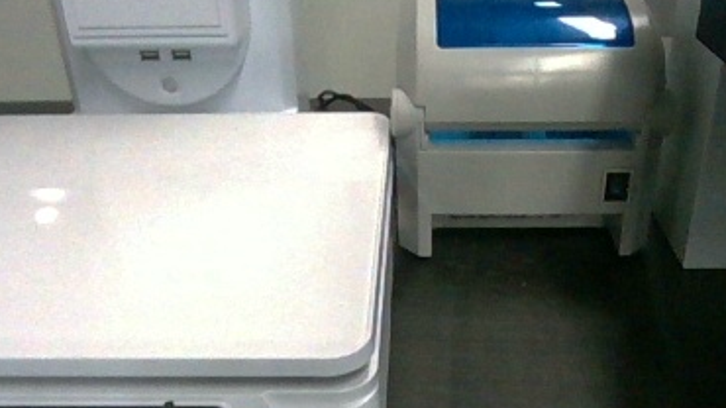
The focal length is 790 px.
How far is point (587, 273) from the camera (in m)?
0.548
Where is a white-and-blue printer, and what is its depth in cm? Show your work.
Position in the image: (530, 79)
Edges: (391, 113), (656, 111)
Span in pixels = sqrt((656 - 391)^2 + (113 - 111)^2) = 265 px
True span: about 17.1 cm
Distance = focal length * true span / span in pixels = 790 * 17.1 / 265 = 51.0 cm
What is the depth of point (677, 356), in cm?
46.8
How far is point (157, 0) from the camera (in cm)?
56.4
